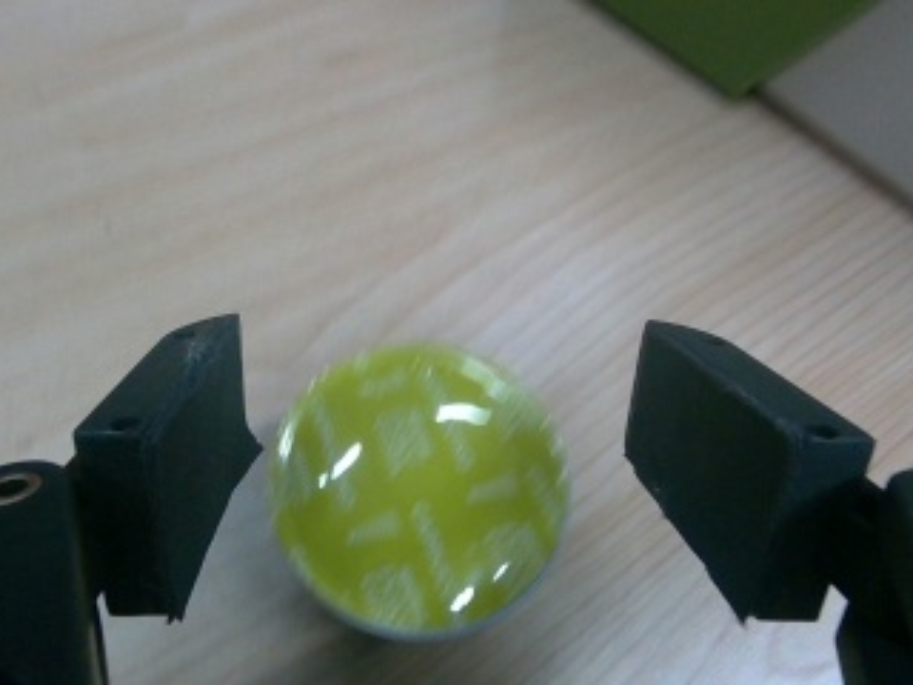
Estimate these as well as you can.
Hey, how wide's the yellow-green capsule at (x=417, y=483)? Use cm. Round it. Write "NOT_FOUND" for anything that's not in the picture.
5 centimeters or so.
